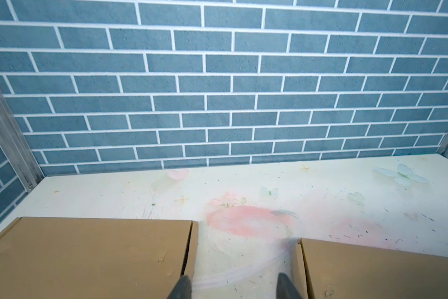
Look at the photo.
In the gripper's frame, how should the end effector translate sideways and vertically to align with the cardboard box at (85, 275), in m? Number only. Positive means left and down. 0.181, 0.147
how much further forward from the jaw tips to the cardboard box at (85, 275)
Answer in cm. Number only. 11.6
